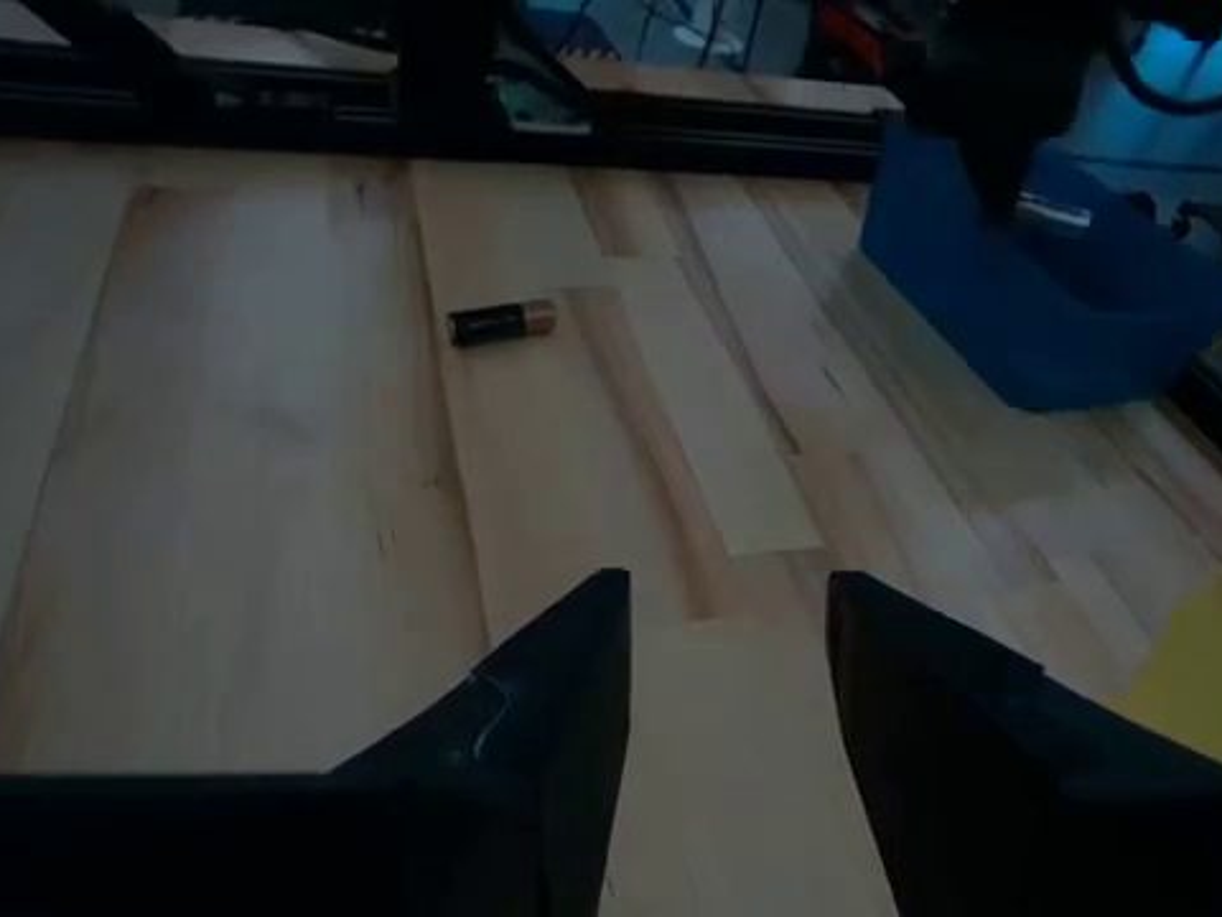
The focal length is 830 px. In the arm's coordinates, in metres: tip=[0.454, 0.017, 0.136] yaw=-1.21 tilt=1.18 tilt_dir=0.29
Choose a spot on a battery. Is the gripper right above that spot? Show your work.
Battery: at (520, 319)
Where the gripper would land: below the image
Offset right in the image ≈ -0.047 m
Offset up in the image ≈ 0.246 m
Image right, in the arm's axes = (cos(yaw), sin(yaw)) = (cos(-1.21), sin(-1.21)) = (0.353, -0.936)
Image up, in the arm's axes = (-sin(yaw), cos(yaw)) = (0.936, 0.353)
Move = offset right × image right + offset up × image up = -0.047 × (0.353, -0.936) + 0.246 × (0.936, 0.353) = (0.214, 0.131) m
Target = tip + move = (0.454, 0.017) + (0.214, 0.131) = (0.668, 0.148) m
Distance to move = √(0.214² + 0.131²) = 0.251 m
Lined up (within 0.02 m)? 0.251 ≥ 0.02, so no
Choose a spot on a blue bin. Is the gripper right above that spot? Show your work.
Blue bin: at (1075, 317)
Where the gripper would land: below the image
Offset right in the image ≈ 0.197 m
Offset up in the image ≈ 0.244 m
Image right, in the arm's axes = (cos(yaw), sin(yaw)) = (cos(-1.21), sin(-1.21)) = (0.353, -0.936)
Image up, in the arm's axes = (-sin(yaw), cos(yaw)) = (0.936, 0.353)
Move = offset right × image right + offset up × image up = 0.197 × (0.353, -0.936) + 0.244 × (0.936, 0.353) = (0.298, -0.098) m
Target = tip + move = (0.454, 0.017) + (0.298, -0.098) = (0.752, -0.081) m
Distance to move = √(0.298² + (-0.098)²) = 0.314 m
Lined up (within 0.02 m)? 0.314 ≥ 0.02, so no
